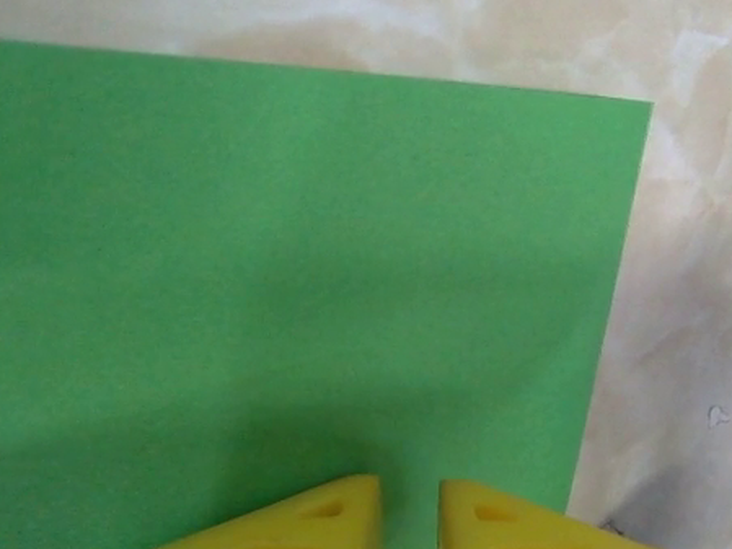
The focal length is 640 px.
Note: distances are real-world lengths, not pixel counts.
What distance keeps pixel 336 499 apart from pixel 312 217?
0.036 metres

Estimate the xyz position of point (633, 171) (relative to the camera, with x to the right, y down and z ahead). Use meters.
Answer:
(0.049, -0.019, 0.116)

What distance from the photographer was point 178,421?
7.1 cm

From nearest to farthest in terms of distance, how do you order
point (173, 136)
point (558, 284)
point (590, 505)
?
point (173, 136) < point (558, 284) < point (590, 505)

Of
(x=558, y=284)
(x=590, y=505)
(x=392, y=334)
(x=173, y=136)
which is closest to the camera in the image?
(x=173, y=136)

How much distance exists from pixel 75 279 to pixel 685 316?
0.132 meters

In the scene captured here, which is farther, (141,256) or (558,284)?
(558,284)

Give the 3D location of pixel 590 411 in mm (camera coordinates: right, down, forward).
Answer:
(46, 28, 128)

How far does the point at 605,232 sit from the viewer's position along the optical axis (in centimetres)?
11.4

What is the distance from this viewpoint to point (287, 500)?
8.2 cm

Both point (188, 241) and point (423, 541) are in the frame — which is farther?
point (423, 541)

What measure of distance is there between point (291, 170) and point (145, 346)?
2.4 centimetres

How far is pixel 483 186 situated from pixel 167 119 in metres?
0.046

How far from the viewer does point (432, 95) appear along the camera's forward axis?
82 mm

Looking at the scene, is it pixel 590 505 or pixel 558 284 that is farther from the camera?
pixel 590 505

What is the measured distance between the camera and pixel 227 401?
2.93 inches

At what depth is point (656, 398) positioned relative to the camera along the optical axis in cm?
14.6

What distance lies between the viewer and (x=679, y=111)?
4.77 inches

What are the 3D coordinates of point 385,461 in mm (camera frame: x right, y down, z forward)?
(3, 27, 93)

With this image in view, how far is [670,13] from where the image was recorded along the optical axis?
0.112 meters

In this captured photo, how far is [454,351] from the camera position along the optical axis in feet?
0.314

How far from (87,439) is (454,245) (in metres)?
0.052

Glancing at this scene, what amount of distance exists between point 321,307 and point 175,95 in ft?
0.098
